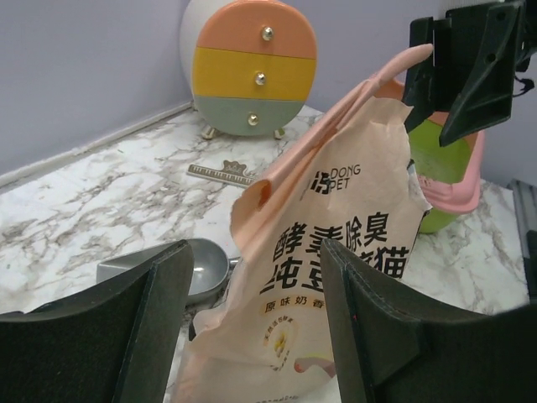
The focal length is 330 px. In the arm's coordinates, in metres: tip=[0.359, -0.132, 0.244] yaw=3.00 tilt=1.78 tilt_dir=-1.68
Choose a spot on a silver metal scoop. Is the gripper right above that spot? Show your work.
Silver metal scoop: pixel (213, 266)
Spot straight below the gripper: (255, 246)
Gap right in the image: about -0.026 m
Gap up in the image: about 0.161 m, after correcting for the viewing angle (in raw pixels, the point is below the landing spot)
Image right, in the arm's axes = (cos(yaw), sin(yaw)) = (cos(3.00), sin(3.00)) = (-0.990, 0.141)
Image up, in the arm's axes = (-sin(yaw), cos(yaw)) = (-0.141, -0.990)
Move = gap right * image right + gap up * image up = -0.026 * (-0.990, 0.141) + 0.161 * (-0.141, -0.990) = (0.003, -0.163) m
New position = tip + move = (0.359, -0.132) + (0.003, -0.163) = (0.362, -0.295) m
Length of the move = sqrt(0.003^2 + (-0.163)^2) = 0.163 m
Lined up (within 0.02 m)? 0.163 >= 0.02, so no
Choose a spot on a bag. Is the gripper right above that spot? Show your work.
Bag: pixel (346, 186)
Spot straight below the gripper: (255, 246)
Gap right in the image: about 0.053 m
Gap up in the image: about 0.055 m
Image right, in the arm's axes = (cos(yaw), sin(yaw)) = (cos(3.00), sin(3.00)) = (-0.990, 0.141)
Image up, in the arm's axes = (-sin(yaw), cos(yaw)) = (-0.141, -0.990)
Move = gap right * image right + gap up * image up = 0.053 * (-0.990, 0.141) + 0.055 * (-0.141, -0.990) = (-0.060, -0.047) m
New position = tip + move = (0.359, -0.132) + (-0.060, -0.047) = (0.299, -0.179) m
Length of the move = sqrt((-0.060)^2 + (-0.047)^2) = 0.076 m
Lined up (within 0.02 m)? 0.076 >= 0.02, so no
